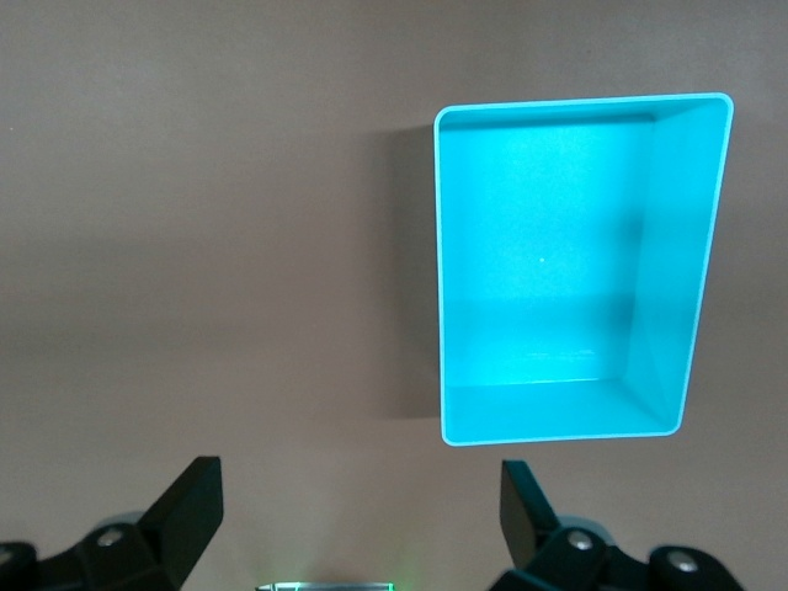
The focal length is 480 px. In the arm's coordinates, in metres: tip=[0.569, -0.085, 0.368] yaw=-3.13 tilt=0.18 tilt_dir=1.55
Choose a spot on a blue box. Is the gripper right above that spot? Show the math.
Blue box: pixel (665, 271)
Where the gripper would land: (385, 253)
Error right in the picture ~ 0.276 m
Error up in the picture ~ -0.010 m
Picture right, in the arm's axes = (cos(yaw), sin(yaw)) = (cos(-3.13), sin(-3.13)) = (-1.000, -0.012)
Picture up, in the arm's axes = (-sin(yaw), cos(yaw)) = (0.012, -1.000)
Move = error right * picture right + error up * picture up = 0.276 * (-1.000, -0.012) + (-0.010) * (0.012, -1.000) = (-0.276, 0.007) m
Goal = tip + move = (0.569, -0.085) + (-0.276, 0.007) = (0.293, -0.078) m
Length of the move = sqrt((-0.276)**2 + 0.007**2) = 0.276 m
Lined up (within 0.02 m)? 0.276 >= 0.02, so no
